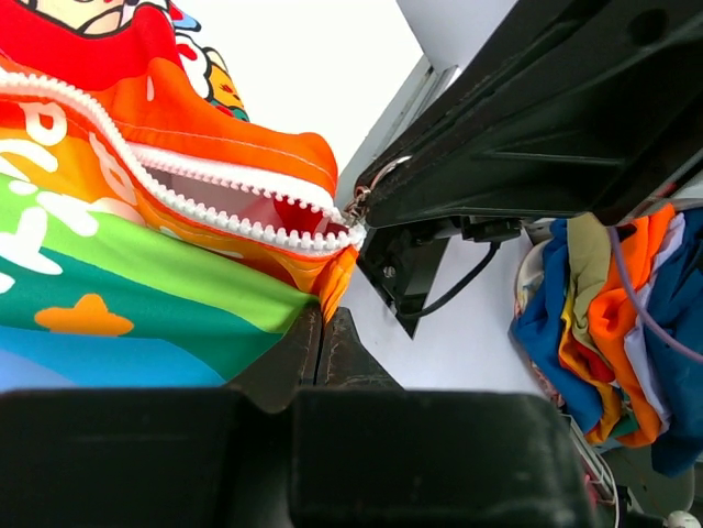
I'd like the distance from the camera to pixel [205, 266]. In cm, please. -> around 14.4 centimetres
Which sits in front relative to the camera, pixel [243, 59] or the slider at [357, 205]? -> the slider at [357, 205]
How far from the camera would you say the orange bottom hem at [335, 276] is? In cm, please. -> around 13.1 centimetres
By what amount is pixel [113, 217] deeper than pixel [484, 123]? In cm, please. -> around 3.0 centimetres
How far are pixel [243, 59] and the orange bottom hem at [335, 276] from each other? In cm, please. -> around 28.4 centimetres
